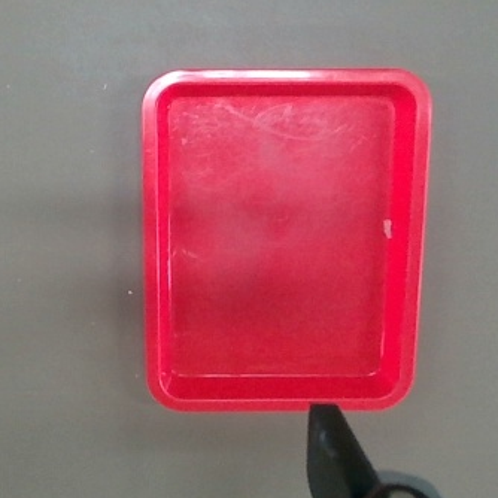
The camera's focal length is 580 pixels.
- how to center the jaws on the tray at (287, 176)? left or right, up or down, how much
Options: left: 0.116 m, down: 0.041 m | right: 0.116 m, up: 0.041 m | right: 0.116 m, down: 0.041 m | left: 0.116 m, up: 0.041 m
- right: 0.116 m, up: 0.041 m
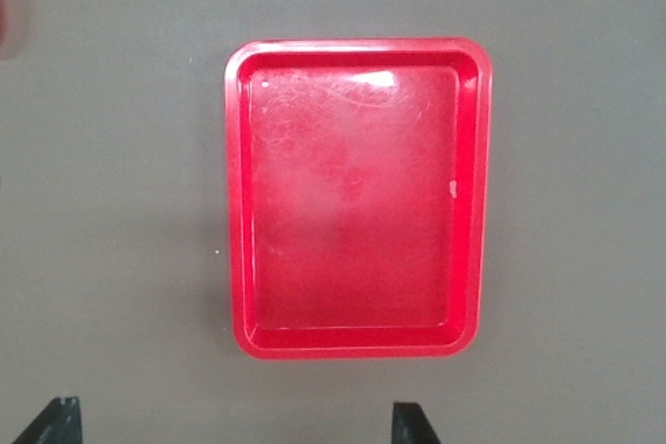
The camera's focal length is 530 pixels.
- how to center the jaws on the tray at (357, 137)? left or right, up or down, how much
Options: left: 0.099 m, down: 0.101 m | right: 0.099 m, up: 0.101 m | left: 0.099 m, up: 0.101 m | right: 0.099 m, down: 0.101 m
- right: 0.099 m, up: 0.101 m
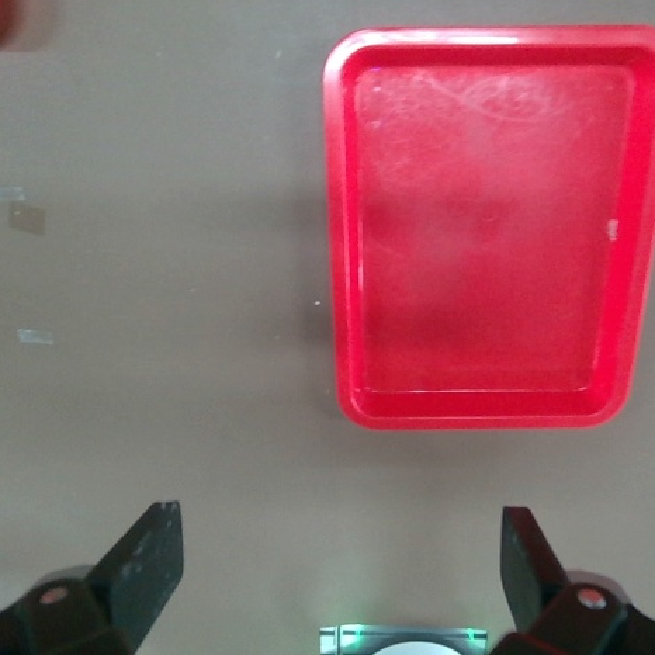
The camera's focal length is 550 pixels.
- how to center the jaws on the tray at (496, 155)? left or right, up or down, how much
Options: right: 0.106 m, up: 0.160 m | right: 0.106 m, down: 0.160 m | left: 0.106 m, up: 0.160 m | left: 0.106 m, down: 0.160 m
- right: 0.106 m, up: 0.160 m
